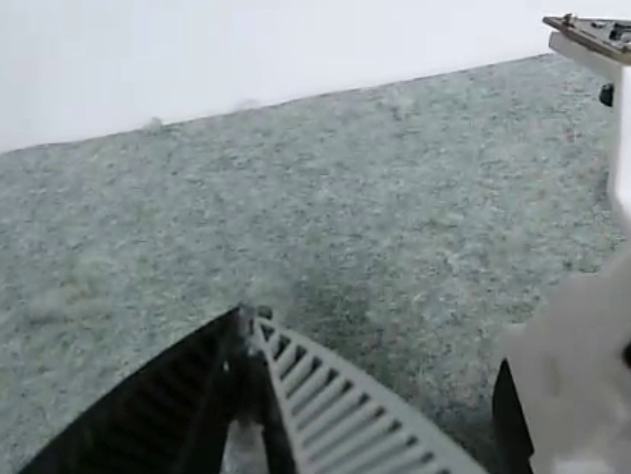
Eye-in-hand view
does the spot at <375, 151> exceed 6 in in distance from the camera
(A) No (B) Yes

(B)

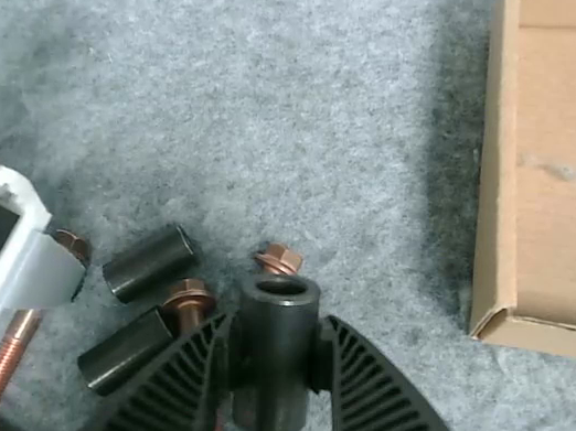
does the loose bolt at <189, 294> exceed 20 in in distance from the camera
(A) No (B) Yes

(A)

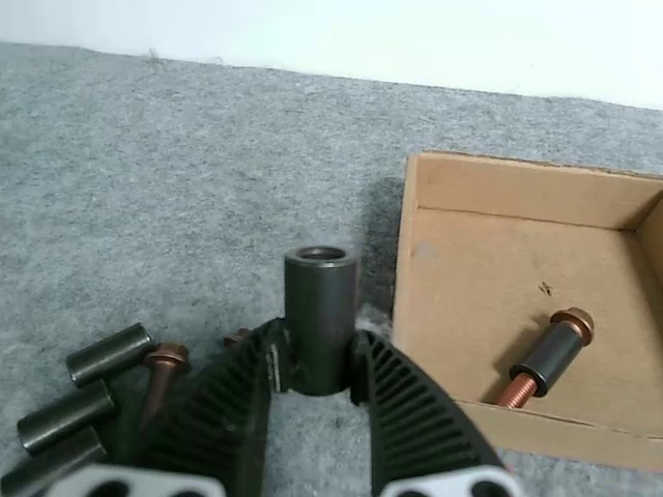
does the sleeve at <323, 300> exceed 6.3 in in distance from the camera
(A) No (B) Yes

(A)

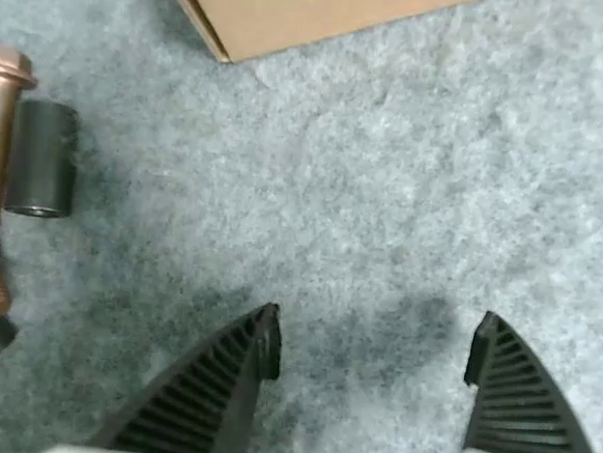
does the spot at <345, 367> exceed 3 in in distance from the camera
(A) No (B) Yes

(B)

